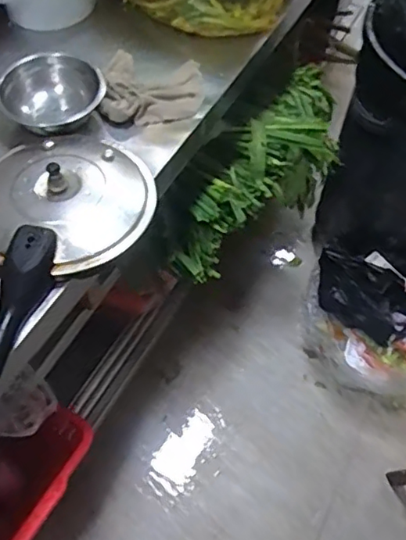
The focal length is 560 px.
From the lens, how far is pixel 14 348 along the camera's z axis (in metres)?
0.683

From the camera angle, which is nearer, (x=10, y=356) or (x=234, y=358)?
(x=10, y=356)

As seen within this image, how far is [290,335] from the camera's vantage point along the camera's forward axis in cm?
179.2

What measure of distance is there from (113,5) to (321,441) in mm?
1174

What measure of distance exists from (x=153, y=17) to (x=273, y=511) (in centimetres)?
114.7

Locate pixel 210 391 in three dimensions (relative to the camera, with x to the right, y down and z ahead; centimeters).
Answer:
(1.8, 33.0, 154.5)

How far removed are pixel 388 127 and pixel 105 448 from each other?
0.994 metres

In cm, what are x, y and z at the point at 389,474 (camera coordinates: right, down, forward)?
(45.0, 49.7, 140.8)

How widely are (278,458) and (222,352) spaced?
0.315 m

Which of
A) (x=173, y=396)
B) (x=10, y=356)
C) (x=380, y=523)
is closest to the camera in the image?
(x=10, y=356)

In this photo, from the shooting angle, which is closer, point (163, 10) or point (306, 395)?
point (163, 10)

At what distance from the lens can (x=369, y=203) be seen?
4.596ft

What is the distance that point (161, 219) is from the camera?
1.195 metres

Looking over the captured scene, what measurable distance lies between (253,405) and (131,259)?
58.3 cm

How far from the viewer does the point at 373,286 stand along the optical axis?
1475 mm

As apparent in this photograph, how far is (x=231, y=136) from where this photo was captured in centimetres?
119.5

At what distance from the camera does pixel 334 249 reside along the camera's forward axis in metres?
1.492

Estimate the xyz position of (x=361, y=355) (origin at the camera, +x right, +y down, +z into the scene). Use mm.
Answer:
(400, 216, 1463)

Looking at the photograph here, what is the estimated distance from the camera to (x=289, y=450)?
4.849ft

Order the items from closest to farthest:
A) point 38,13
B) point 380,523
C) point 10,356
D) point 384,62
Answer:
1. point 10,356
2. point 38,13
3. point 384,62
4. point 380,523

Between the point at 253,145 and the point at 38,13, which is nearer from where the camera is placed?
the point at 38,13

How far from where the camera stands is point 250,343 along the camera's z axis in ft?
5.293

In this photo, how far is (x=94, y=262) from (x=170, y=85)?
1.270ft
